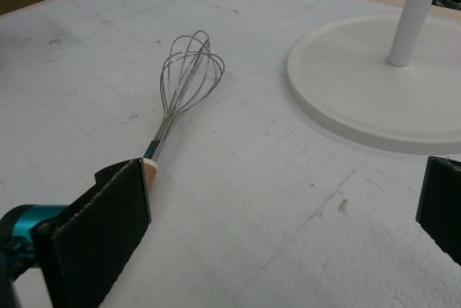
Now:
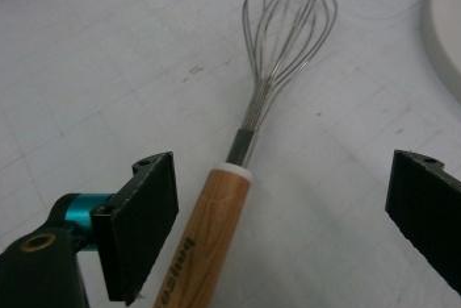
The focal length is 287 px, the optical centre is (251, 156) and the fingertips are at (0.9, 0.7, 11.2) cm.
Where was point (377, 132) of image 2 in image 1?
[251, 137]
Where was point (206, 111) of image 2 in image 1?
[137, 139]
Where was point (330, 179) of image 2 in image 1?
[218, 167]
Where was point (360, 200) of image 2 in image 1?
[237, 177]
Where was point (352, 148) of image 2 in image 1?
[234, 148]
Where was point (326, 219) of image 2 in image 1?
[213, 191]
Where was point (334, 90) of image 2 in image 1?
[225, 116]
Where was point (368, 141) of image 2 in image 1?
[245, 143]
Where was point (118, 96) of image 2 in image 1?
[77, 138]
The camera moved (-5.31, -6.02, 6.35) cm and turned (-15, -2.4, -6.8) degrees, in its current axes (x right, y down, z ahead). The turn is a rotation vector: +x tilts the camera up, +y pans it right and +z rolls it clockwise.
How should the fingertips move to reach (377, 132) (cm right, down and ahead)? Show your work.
Match in image 1: (251, 137)
Lens distortion: small
Corrected for the turn = (251, 137) rotated by (15, 2.4, 6.8) degrees = (270, 59)
Parallax in x = 270 - 377 = -107 px
Pixels from centre = 270 - 251 = 19 px
Depth = (focal length * move right - pixels from centre * move ahead) / parallax = (287 * (-5.31) - 19 * 6.35) / (-107) = (-1523.97 - 120.65) / (-107) = -1644.62 / (-107) = 15.4 cm
Right of the camera = (x - centre x) * depth / focal length = (377 - 251) * 15.4 / 287 = 6.8 cm
Down from the camera = (y - centre y) * depth / focal length = (132 - 156) * 15.4 / 287 = -1.3 cm
From the fingertips = (right, down, depth) - fingertips = (6.8, -1.3, 15.4) - (0.9, 0.7, 11.2) = (5.9, -2.0, 4.2) cm
Between the fingers? no
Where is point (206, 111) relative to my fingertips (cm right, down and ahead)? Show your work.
Match in image 1: (137, 139)
Lens distortion: small
Corrected for the turn = (137, 139) rotated by (15, 2.4, 6.8) degrees = (152, 48)
Parallax in y = 48 - 111 = -63 px
Pixels from centre = 48 - 156 = -108 px
Depth = (focal length * move down - pixels from centre * move ahead) / parallax = (287 * (-6.02) - (-108) * 6.35) / (-63) = (-1727.74 - (-685.8)) / (-63) = -1041.94 / (-63) = 16.5 cm
Right of the camera = (x - centre x) * depth / focal length = (206 - 251) * 16.5 / 287 = -2.6 cm
Down from the camera = (y - centre y) * depth / focal length = (111 - 156) * 16.5 / 287 = -2.6 cm
From the fingertips = (right, down, depth) - fingertips = (-2.6, -2.6, 16.5) - (0.9, 0.7, 11.2) = (-3.5, -3.3, 5.3) cm
Between the fingers? no
